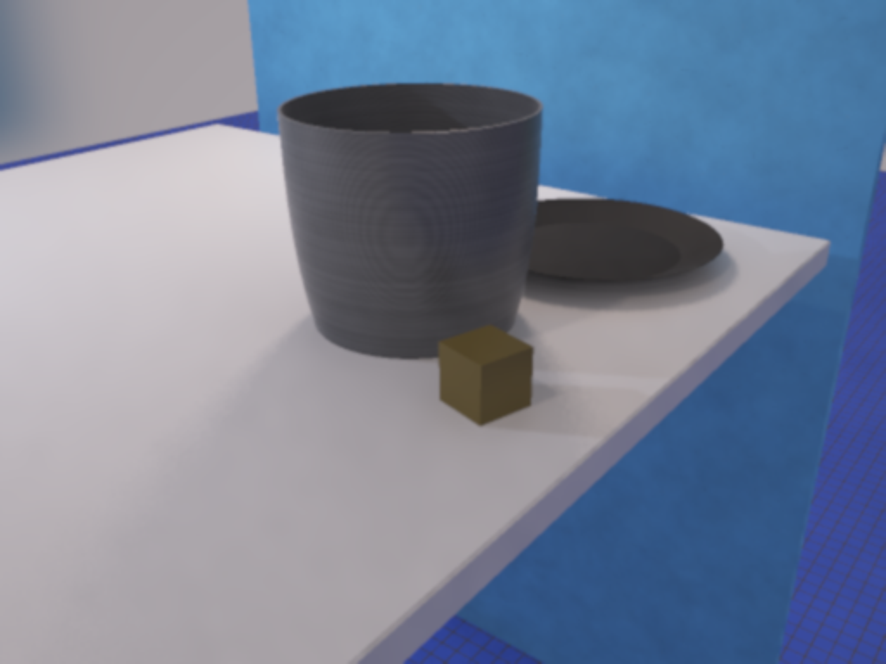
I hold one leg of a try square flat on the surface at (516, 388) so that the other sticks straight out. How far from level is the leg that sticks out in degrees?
0

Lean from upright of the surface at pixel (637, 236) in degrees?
88

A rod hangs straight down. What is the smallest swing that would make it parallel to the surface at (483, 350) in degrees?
90

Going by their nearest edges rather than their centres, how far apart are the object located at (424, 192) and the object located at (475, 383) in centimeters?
4.0

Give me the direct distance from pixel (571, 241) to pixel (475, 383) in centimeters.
38.2

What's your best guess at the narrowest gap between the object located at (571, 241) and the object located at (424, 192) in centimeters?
1.6

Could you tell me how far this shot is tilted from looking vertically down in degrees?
65

